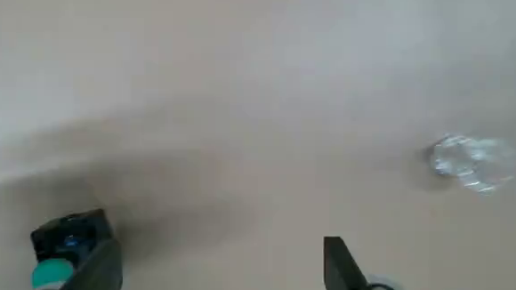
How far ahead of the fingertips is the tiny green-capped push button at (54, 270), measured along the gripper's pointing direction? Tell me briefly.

18.3 cm forward.

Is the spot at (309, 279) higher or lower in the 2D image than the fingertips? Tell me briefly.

In the 2D image, the spot at (309, 279) appears lower than the fingertips.

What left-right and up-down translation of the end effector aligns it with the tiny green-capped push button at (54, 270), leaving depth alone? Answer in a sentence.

Shift 18.9 cm to the left and 12.4 cm down.

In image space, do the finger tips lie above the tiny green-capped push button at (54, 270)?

Yes.

